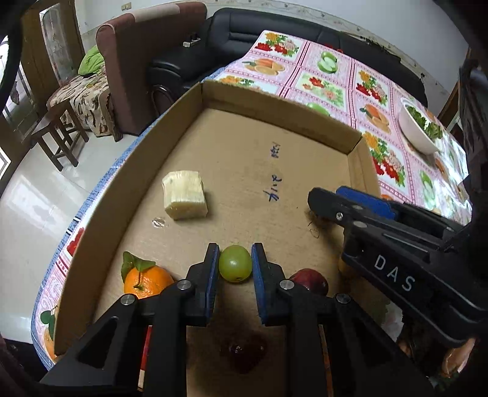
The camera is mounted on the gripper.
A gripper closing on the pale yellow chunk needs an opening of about 2.7cm.
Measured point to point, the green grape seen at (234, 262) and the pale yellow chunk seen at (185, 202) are 5.0cm apart.
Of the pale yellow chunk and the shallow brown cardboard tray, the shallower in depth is the pale yellow chunk.
